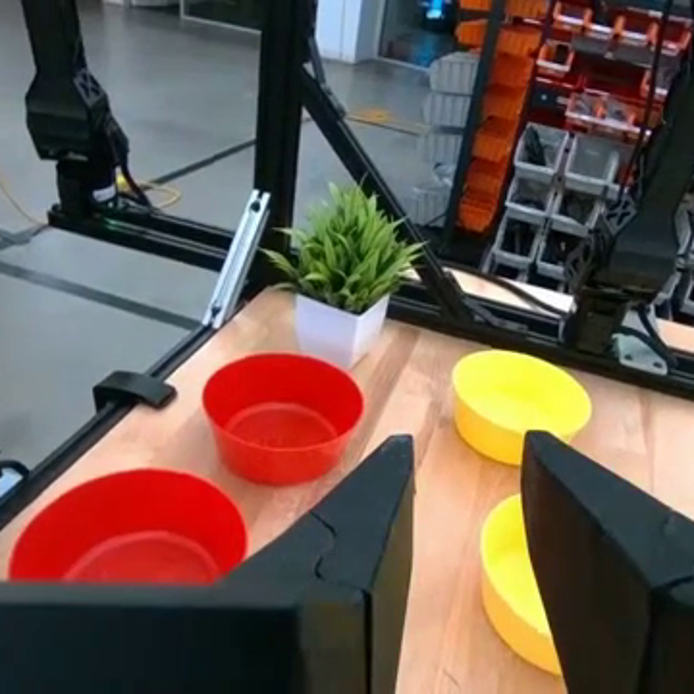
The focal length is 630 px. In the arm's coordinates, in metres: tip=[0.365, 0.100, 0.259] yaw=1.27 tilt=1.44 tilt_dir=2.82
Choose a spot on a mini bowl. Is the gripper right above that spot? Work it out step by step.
Mini bowl: pixel (143, 527)
Going straight down, the gripper lands: below the image
Offset right in the image ~ -0.137 m
Offset up in the image ~ 0.202 m
Image right, in the arm's axes = (cos(yaw), sin(yaw)) = (cos(1.27), sin(1.27)) = (0.296, 0.955)
Image up, in the arm's axes = (-sin(yaw), cos(yaw)) = (-0.955, 0.296)
Move = offset right * image right + offset up * image up = -0.137 * (0.296, 0.955) + 0.202 * (-0.955, 0.296) = (-0.233, -0.071) m
New position = tip + move = (0.365, 0.100) + (-0.233, -0.071) = (0.132, 0.029) m
Length of the move = sqrt((-0.233)**2 + (-0.071)**2) = 0.244 m
Lined up (within 0.02 m)? 0.244 >= 0.02, so no
